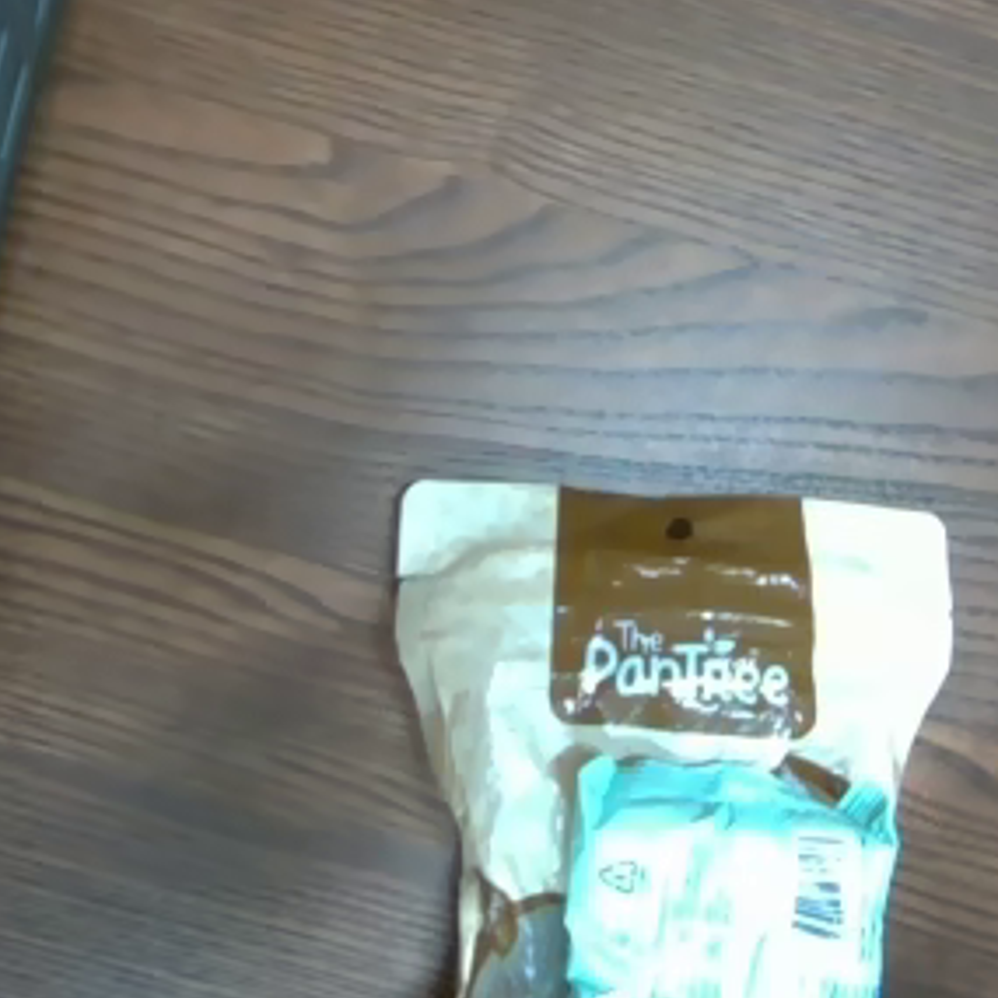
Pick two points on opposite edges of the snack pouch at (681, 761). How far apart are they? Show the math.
Real span ≈ 12.6 cm
Edge pixels: (430, 752), (902, 770)
Span in the image = √((902 - 430)² + (770 - 752)²) = 472 px
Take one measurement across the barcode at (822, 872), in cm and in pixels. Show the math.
Real span ≈ 2.3 cm
Edge pixels: (820, 936), (824, 834)
Span in the image = √((824 - 820)² + (936 - 834)²) = 102 px
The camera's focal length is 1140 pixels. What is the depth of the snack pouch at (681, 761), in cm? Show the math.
Depth = focal length · real span / span in the image = 1140 · 12.6 / 472 = 30.4 cm
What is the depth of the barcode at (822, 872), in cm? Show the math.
Depth = focal length · real span / span in the image = 1140 · 2.3 / 102 = 25.7 cm
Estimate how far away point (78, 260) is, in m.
0.34
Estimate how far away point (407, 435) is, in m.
0.34
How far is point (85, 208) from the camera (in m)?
0.34
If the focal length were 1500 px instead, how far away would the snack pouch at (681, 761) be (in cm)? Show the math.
Depth = focal length · real span / span in the image = 1500 · 12.6 / 472 = 40.0 cm
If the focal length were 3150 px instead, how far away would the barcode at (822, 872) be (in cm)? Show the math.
Depth = focal length · real span / span in the image = 3150 · 2.3 / 102 = 71.0 cm
